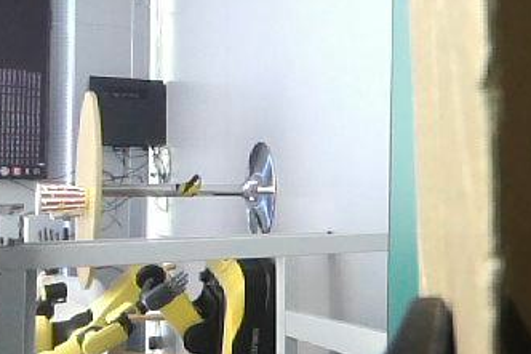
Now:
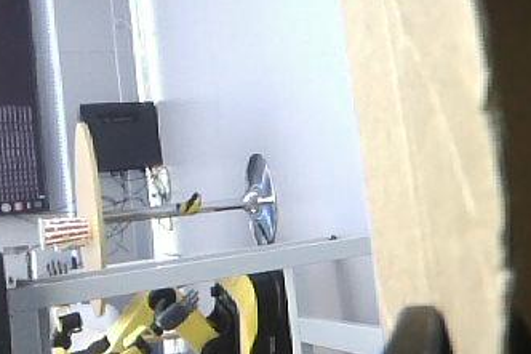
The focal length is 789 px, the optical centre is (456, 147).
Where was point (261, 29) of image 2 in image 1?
[280, 19]
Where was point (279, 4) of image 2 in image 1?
out of view
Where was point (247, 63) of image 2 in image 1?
[262, 51]
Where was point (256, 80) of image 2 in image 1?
[270, 69]
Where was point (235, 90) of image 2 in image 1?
[248, 77]
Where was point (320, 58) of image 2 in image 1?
[337, 52]
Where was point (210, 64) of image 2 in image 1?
[225, 49]
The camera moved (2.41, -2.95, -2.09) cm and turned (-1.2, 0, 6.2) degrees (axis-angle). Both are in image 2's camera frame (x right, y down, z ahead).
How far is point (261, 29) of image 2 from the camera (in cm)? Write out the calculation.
In image 1: (280, 19)
Lens distortion: small
Without the rotation = (280, 19) rotated by (1.2, 0, -6.2) degrees = (266, 22)
Disparity in y = 22 - 29 = -7 px, too small to triangulate
Estimated depth ~ 303.4 cm
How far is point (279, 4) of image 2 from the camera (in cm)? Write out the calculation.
In image 1: out of view, so can't triangulate
Estimated depth ~ 287.5 cm
